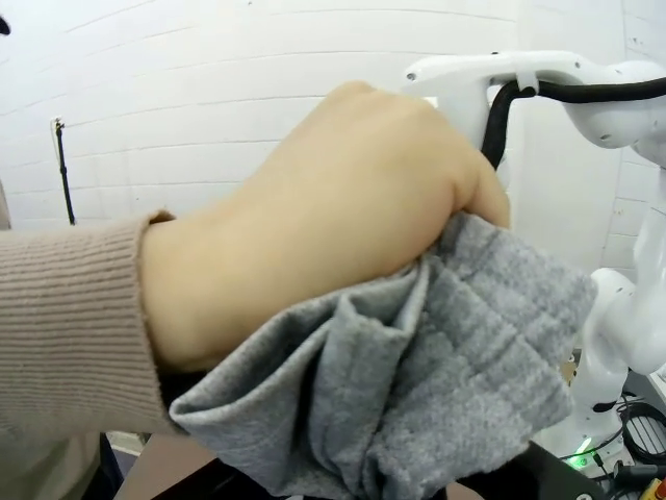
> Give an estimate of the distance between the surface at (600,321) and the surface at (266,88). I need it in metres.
Around 1.569 m.
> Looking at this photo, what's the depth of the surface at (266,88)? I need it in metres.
Around 1.588 m.
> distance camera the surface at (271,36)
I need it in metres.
Around 1.499 m.
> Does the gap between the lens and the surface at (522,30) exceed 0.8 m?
Yes.
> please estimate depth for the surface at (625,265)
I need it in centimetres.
Around 157.1 cm.
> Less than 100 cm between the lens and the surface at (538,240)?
No.
